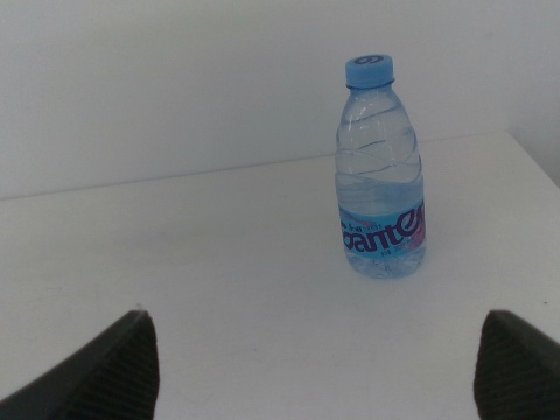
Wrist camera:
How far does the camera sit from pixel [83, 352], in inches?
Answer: about 3.8 inches
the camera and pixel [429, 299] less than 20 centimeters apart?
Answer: no
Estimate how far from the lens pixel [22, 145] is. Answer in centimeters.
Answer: about 64.3 centimeters
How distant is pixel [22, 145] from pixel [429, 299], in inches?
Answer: about 20.3 inches
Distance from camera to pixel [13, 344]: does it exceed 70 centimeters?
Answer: no
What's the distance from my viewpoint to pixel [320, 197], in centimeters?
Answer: about 55.0 centimeters
